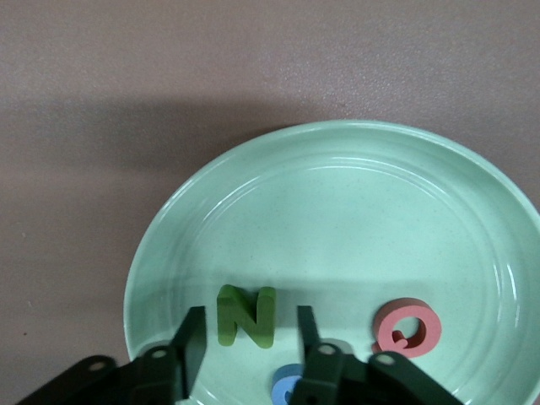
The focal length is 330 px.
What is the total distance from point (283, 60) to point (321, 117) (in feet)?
0.10

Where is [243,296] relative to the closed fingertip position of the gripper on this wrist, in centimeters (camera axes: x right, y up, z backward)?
(-0.4, 1.2, -0.5)

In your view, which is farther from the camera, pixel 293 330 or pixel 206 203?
pixel 293 330

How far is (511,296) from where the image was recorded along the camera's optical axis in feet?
0.51

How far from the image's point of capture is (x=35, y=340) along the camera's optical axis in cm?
18.8

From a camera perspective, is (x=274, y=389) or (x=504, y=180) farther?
(x=274, y=389)

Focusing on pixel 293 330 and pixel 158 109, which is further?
pixel 293 330

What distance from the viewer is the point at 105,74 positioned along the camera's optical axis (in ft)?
0.49

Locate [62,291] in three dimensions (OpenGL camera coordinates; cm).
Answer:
(-11.6, -4.9, -17.9)

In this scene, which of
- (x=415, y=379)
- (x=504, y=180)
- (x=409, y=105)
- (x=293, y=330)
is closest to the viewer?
(x=415, y=379)

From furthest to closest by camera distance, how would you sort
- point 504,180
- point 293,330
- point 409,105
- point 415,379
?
point 293,330 → point 409,105 → point 504,180 → point 415,379

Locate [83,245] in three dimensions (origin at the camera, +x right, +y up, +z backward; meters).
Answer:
(-0.099, -0.022, -0.171)

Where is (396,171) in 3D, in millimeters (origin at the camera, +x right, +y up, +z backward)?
(56, 15, -147)

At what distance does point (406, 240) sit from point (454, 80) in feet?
0.25

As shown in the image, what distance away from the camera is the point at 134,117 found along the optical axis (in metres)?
0.15

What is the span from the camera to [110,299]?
179mm

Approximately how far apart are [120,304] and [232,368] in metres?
0.07

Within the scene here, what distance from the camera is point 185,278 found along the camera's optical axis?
16.5 cm

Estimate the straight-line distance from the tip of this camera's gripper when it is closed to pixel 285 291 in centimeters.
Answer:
2.4

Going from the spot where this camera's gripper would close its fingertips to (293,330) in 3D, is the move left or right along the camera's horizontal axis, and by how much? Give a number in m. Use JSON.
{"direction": "right", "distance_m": 0.022}

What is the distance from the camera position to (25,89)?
15.2 cm

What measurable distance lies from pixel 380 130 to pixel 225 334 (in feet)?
0.40

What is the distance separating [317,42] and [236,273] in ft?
0.38

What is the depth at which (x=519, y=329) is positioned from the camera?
0.15m

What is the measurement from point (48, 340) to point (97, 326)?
3.3 centimetres

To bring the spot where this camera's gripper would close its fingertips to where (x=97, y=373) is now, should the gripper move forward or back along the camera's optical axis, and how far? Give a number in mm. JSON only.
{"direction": "back", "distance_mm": 61}

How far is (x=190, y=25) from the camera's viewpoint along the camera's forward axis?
0.467 feet
